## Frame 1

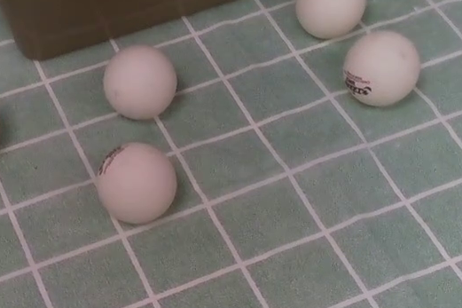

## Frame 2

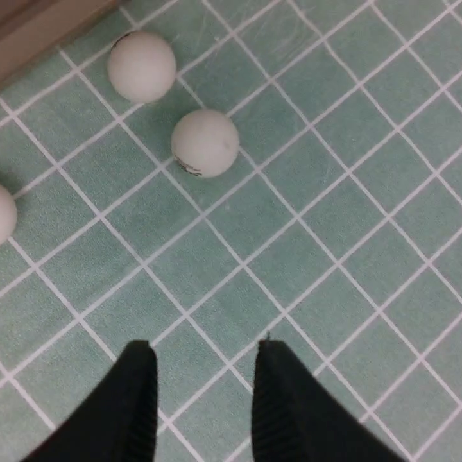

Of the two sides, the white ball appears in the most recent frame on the left.
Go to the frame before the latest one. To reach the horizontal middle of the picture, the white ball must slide right.
